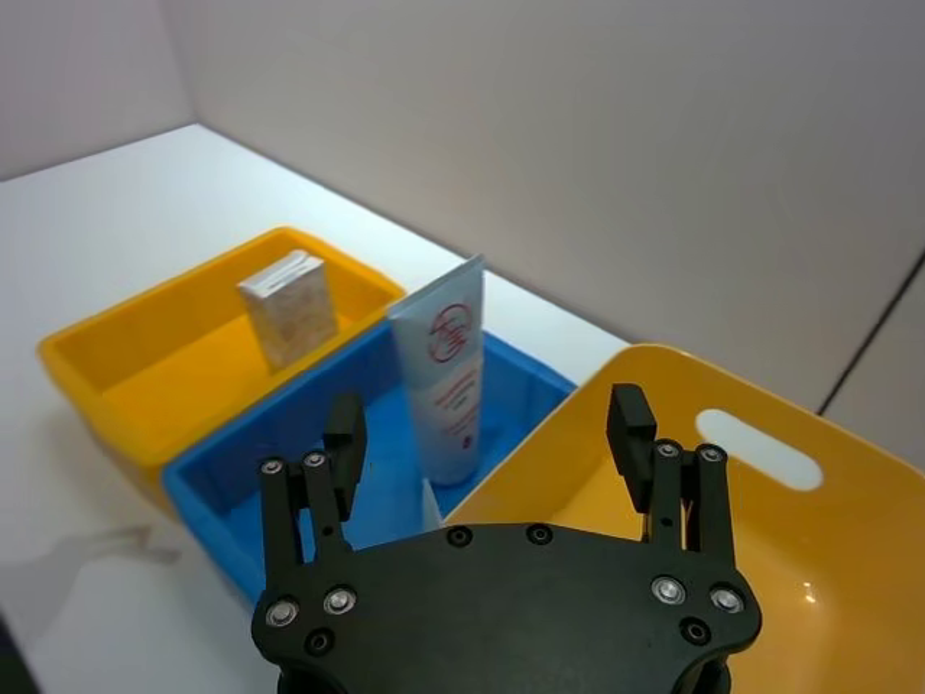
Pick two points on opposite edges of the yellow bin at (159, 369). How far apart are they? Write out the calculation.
Physical size: about 24.6 cm
Edges: (90, 425), (322, 243)
Size in the image = sqrt((322 - 90)^2 + (425 - 243)^2) = 295 px
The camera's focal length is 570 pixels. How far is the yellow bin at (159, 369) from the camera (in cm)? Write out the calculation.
Depth = focal length * physical size / size in the image = 570 * 24.6 / 295 = 47.5 cm
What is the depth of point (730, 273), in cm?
41.9
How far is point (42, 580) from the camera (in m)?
0.378
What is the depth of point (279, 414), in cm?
39.4
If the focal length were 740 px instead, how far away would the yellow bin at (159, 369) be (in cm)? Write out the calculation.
Depth = focal length * physical size / size in the image = 740 * 24.6 / 295 = 61.7 cm
